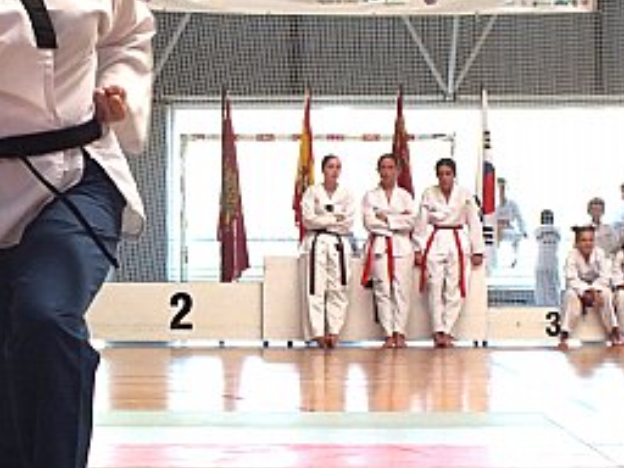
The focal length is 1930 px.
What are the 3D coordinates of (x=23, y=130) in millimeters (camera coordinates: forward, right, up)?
(4012, -604, 217)

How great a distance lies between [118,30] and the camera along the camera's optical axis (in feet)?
13.9

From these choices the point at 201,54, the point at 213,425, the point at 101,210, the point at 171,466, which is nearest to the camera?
the point at 101,210

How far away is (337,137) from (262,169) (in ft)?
13.3

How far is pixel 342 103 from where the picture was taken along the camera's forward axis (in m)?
22.6

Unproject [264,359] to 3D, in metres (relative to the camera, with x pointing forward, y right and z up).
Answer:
(13.81, -0.34, -0.90)

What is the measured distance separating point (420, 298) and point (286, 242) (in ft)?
21.0

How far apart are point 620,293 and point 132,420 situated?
1026 cm

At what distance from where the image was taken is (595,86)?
22395mm

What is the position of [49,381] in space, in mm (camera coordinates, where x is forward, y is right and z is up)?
(3815, -520, -293)

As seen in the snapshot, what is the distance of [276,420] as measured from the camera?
26.1 feet

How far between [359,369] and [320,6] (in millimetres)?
4856

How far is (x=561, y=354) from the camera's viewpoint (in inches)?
590

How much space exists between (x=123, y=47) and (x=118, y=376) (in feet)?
23.2

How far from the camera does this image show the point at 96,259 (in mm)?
4064

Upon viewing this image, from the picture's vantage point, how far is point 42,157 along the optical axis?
4032 mm

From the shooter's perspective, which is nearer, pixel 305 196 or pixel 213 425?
pixel 213 425

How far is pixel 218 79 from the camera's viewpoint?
21978 millimetres

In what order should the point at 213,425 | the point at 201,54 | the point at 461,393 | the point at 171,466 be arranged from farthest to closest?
the point at 201,54 > the point at 461,393 > the point at 213,425 > the point at 171,466

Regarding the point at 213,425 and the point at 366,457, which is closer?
the point at 366,457

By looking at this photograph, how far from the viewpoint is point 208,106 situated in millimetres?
22192

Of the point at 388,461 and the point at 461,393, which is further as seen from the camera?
the point at 461,393

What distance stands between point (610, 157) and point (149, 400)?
1495 cm
